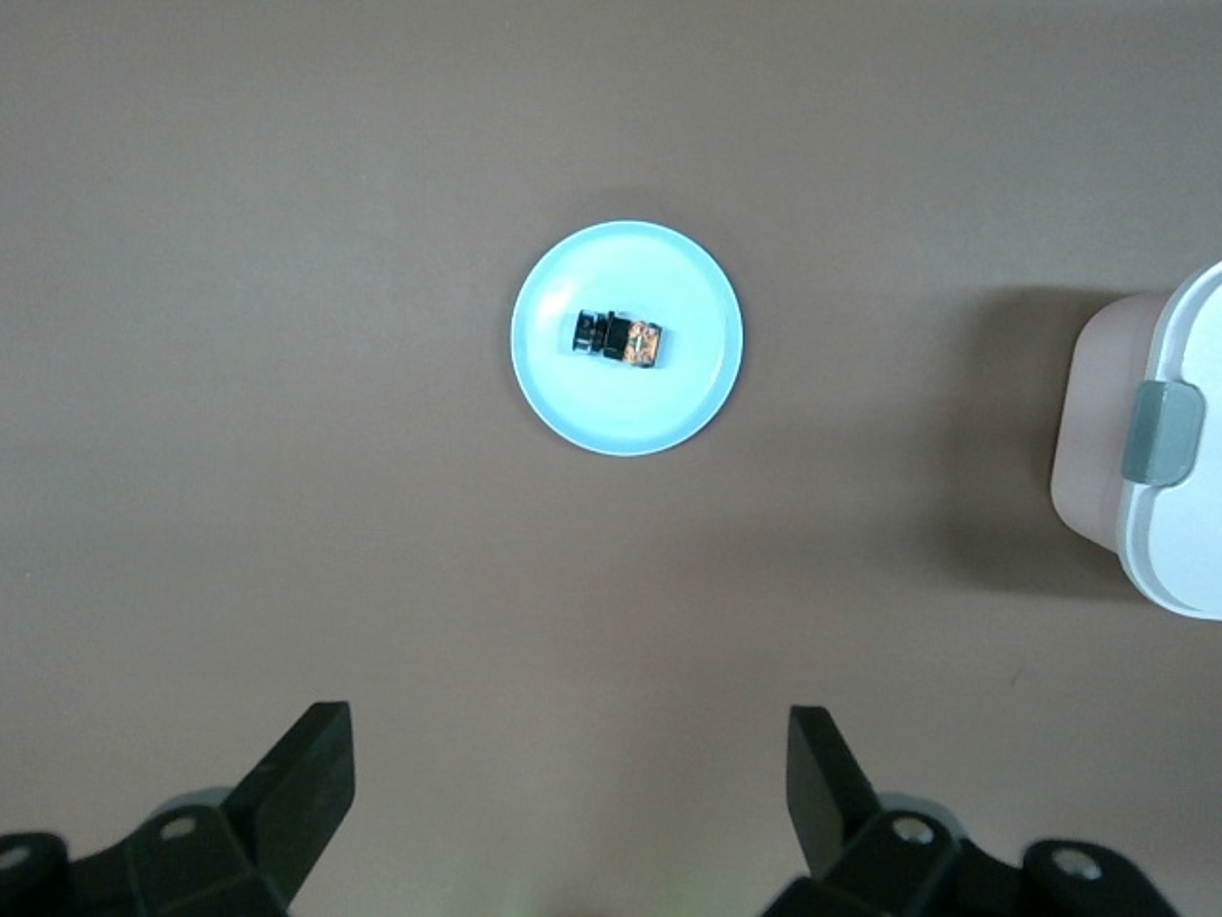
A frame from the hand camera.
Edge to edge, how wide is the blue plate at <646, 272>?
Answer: 184 mm.
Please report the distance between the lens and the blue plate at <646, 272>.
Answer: 594 mm.
